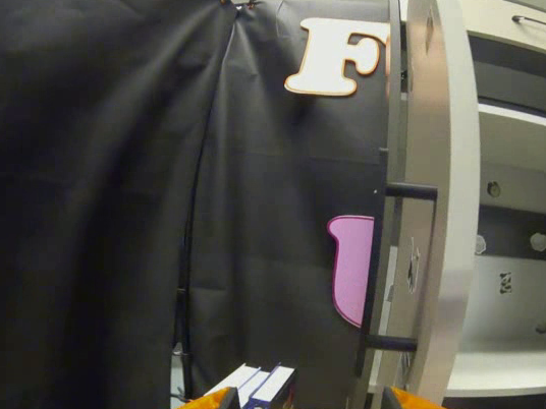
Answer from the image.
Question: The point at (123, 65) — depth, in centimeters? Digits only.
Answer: 51.7

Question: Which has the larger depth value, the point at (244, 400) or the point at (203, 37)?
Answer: point at (203, 37)

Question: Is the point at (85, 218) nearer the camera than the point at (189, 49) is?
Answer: Yep.

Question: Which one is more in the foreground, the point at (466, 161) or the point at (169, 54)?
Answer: point at (466, 161)

